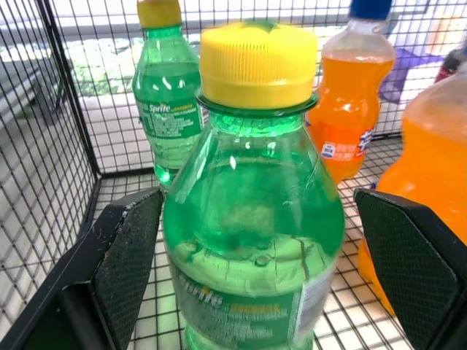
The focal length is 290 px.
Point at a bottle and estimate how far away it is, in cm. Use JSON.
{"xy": [256, 226], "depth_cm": 8.6}
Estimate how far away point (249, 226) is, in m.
0.09
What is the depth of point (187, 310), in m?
0.10
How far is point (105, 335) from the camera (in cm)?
6.2
